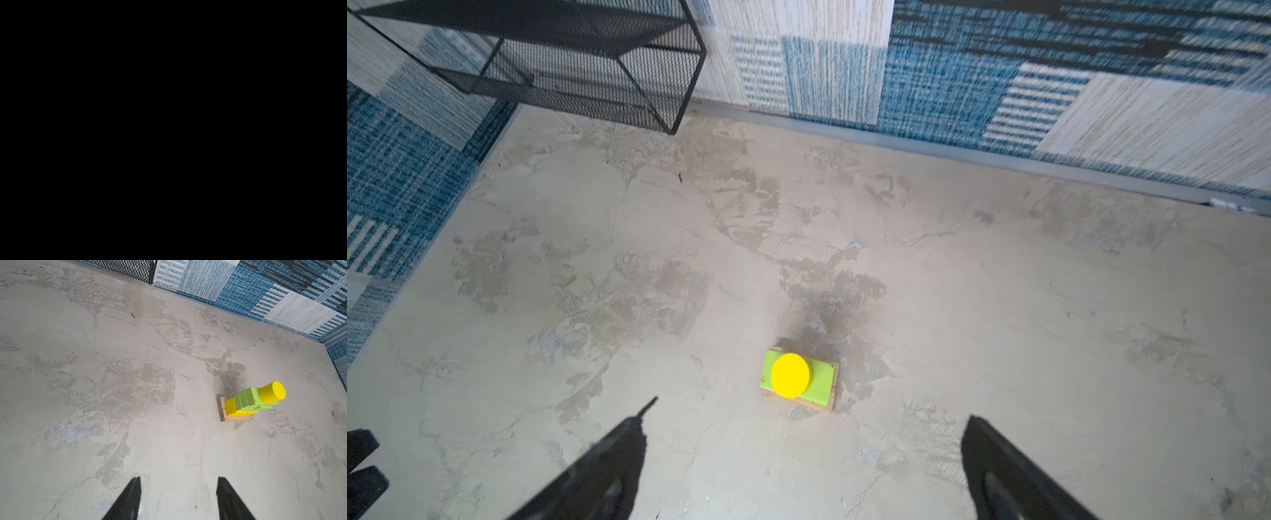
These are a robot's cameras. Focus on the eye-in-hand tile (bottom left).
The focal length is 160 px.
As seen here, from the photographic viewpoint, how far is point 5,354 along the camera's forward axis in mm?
260

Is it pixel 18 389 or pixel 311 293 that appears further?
pixel 311 293

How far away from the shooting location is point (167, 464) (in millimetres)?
285

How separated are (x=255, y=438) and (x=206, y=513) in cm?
18.1

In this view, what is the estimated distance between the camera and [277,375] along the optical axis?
1.540 ft

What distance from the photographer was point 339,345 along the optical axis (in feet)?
2.098

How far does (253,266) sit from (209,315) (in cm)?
16.6

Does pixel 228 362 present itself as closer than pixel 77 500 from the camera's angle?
No

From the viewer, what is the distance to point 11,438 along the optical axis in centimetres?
23.1

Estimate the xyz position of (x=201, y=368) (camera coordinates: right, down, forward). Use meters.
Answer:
(0.068, -0.050, 0.381)

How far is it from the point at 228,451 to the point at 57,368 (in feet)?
1.137

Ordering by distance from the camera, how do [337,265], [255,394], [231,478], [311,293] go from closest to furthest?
[255,394]
[231,478]
[337,265]
[311,293]

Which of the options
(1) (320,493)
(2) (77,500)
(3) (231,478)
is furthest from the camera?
(1) (320,493)

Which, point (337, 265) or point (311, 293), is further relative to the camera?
point (311, 293)

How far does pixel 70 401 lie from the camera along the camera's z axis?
269mm

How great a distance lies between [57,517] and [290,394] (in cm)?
56.5

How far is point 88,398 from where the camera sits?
0.278 m

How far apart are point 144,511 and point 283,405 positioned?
41.3cm

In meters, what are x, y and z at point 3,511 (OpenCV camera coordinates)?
(-0.202, 0.135, 0.208)

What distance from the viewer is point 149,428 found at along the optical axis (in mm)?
295

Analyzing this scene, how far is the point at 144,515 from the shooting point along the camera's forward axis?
0.251m

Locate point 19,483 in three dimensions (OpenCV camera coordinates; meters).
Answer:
(-0.195, 0.111, 0.220)

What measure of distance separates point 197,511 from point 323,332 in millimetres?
813
